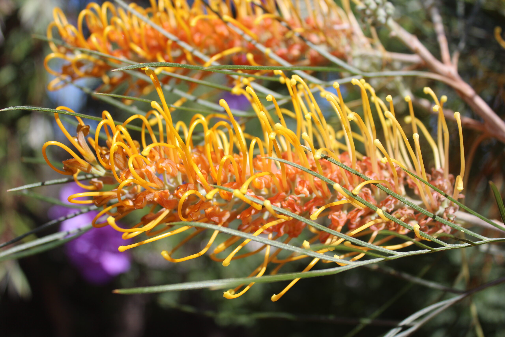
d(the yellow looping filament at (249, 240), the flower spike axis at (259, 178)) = 1.0 inches
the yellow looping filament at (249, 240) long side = 1.0 inches
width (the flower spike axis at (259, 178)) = 3.2 inches
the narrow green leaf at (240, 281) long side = 2.8 inches
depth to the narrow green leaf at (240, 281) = 4.2 inches
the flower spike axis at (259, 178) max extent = 5.7 inches
